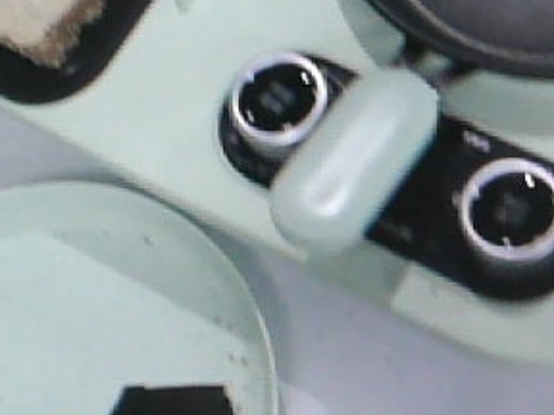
Estimate the extra distance from the camera to point <77, 52> compared with point <516, 362>. In metres, please. Round it. 0.07
Work out how far point <497, 75> is from the camera's viewpoint. In metres, please. Round it. 0.31
Could you work out the distance between point <158, 60> and point <356, 323>? In metres, please. Round it. 0.12
Which is further off, point <356, 323> or point <304, 106>? point <356, 323>
What's the z-distance of point <158, 60> from the camera? In metres, please. Round it. 0.35
How far is point <304, 106> located from point <516, 362>? In metres, please. Round it. 0.11
